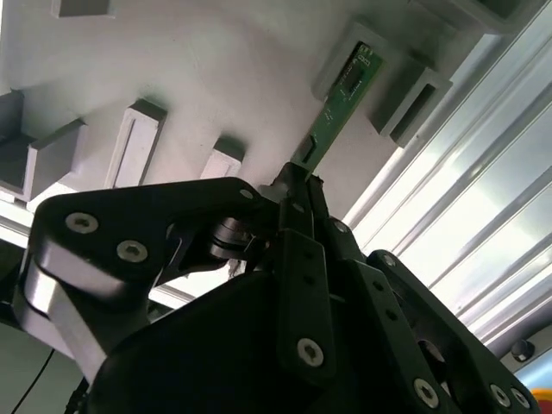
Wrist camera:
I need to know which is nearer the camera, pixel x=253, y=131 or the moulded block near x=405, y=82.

The moulded block near x=405, y=82

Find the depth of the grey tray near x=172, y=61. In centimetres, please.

16.9 centimetres

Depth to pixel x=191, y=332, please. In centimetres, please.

6.4 centimetres

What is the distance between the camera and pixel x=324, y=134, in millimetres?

153 millimetres

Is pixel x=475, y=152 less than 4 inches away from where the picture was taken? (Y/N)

N

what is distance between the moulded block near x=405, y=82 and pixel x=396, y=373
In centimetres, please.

13.5 centimetres

